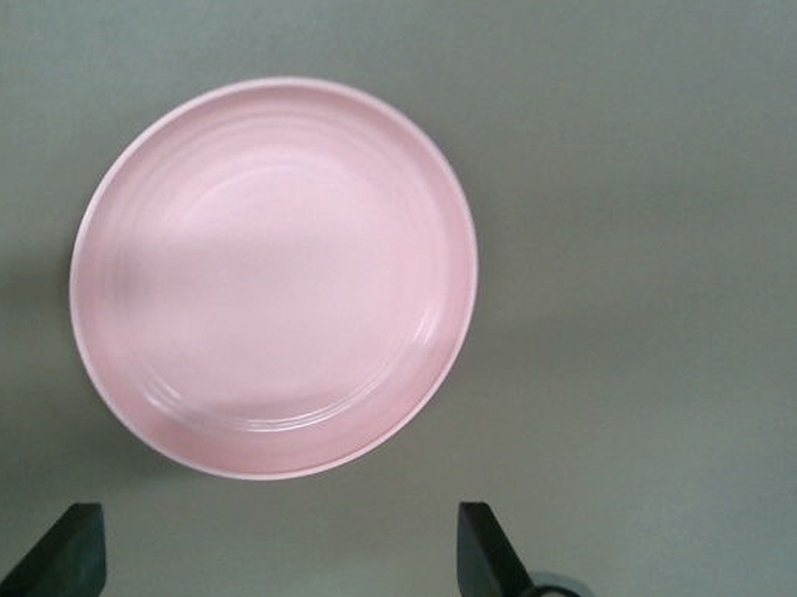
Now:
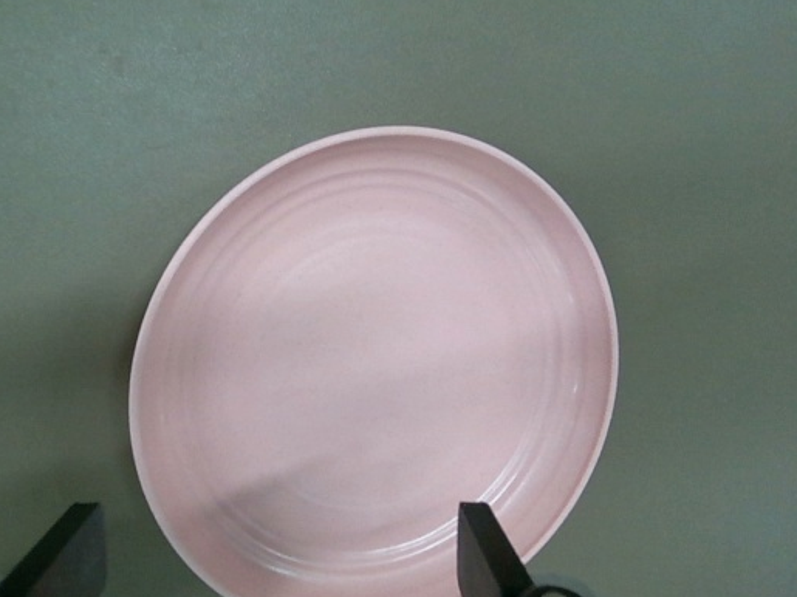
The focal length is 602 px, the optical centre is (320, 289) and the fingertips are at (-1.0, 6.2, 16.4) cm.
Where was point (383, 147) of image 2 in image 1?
[310, 96]
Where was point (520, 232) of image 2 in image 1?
[416, 191]
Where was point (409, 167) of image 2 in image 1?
[330, 117]
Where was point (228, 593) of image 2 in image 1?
[158, 446]
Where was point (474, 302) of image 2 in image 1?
[369, 240]
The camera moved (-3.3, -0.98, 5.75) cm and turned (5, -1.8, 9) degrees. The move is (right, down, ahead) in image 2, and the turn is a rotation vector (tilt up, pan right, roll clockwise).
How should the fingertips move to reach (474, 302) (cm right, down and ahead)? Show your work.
Match in image 1: (369, 240)
Lens distortion: small
With the camera's turn undone = (369, 240) rotated by (-5, 1.8, -9) degrees = (384, 284)
Disparity in x = 384 − 474 = -90 px
Pixels from centre = 384 − 320 = 64 px
Depth = (focal length × move right − pixels from centre × move ahead) / disparity = (602 × (-3.3) − 64 × 5.75) / (-90) = (-1986.6 − 368) / (-90) = -2354.6 / (-90) = 26.2 cm
Right of the camera = (x − centre x) × depth / focal length = (474 − 320) × 26.2 / 602 = 6.7 cm
Down from the camera = (y − centre y) × depth / focal length = (302 − 289) × 26.2 / 602 = 0.6 cm
From the fingertips = (right, down, depth) − fingertips = (6.7, 0.6, 26.2) − (-1.0, 6.2, 16.4) = (7.7, -5.6, 9.8) cm
Between the fingers? no
